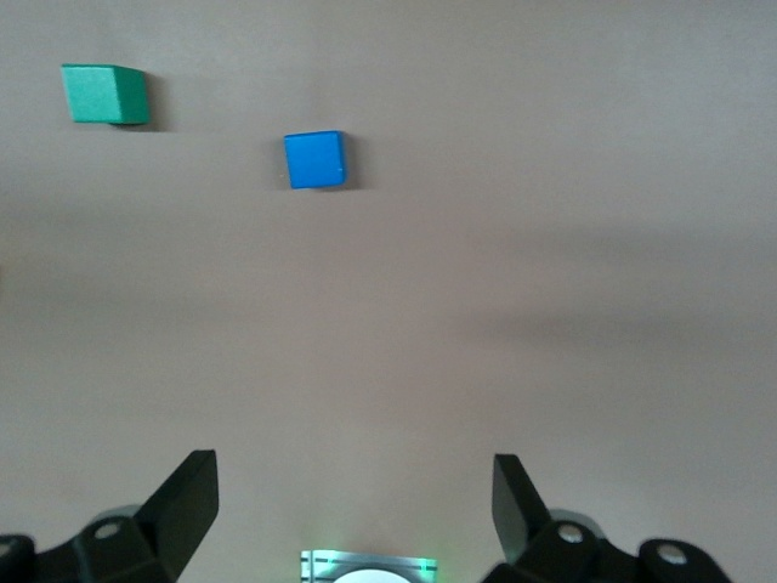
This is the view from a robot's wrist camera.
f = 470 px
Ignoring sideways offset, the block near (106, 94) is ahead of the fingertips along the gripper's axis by 11.4 inches.
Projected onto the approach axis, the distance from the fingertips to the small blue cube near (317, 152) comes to 11.6 inches.
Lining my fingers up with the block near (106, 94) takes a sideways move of 9.7 inches to the left.
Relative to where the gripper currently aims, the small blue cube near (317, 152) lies 2.2 inches to the left and 6.2 inches up.
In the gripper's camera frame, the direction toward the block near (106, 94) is up.
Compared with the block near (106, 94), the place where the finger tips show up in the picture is lower.
